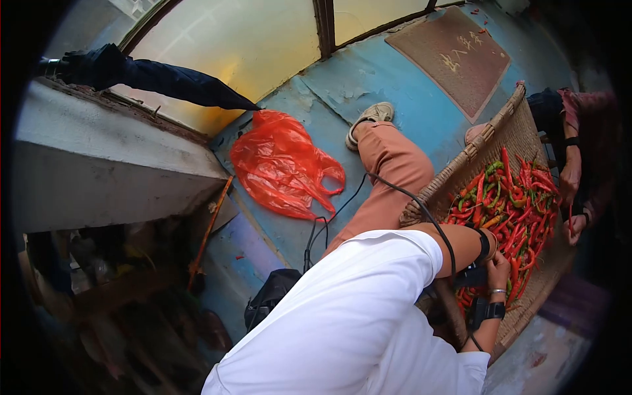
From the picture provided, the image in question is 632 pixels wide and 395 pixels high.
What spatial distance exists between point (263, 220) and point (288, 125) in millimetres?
366

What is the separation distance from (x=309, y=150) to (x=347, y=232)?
409 mm

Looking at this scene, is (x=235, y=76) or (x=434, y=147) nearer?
(x=235, y=76)

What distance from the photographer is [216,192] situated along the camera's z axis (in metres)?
0.72

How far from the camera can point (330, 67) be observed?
2.389ft

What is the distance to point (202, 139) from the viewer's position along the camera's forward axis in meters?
0.68

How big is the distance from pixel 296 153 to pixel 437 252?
23.59 inches

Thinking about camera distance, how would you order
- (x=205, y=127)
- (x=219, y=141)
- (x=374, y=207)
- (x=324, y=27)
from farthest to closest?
1. (x=219, y=141)
2. (x=205, y=127)
3. (x=324, y=27)
4. (x=374, y=207)

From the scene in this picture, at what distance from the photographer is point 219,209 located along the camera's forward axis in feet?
2.36

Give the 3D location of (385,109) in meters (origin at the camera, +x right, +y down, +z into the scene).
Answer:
(0.236, -0.301, 0.669)

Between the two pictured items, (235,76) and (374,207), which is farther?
(235,76)

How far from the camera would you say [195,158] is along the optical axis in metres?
0.59

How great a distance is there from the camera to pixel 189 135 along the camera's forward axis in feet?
1.97

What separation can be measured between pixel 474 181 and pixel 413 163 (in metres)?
0.19

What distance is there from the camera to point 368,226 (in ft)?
1.13

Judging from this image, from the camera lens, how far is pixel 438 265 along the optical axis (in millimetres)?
199

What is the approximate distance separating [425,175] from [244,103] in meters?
0.60

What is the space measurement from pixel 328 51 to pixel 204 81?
0.53 meters

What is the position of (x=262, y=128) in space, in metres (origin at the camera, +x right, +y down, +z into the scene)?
(-0.215, -0.235, 0.704)

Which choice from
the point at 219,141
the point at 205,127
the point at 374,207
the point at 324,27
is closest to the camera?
the point at 374,207

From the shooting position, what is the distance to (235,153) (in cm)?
69.7

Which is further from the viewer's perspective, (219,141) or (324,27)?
(219,141)

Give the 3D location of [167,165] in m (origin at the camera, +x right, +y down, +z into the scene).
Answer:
(-0.396, -0.069, 0.410)
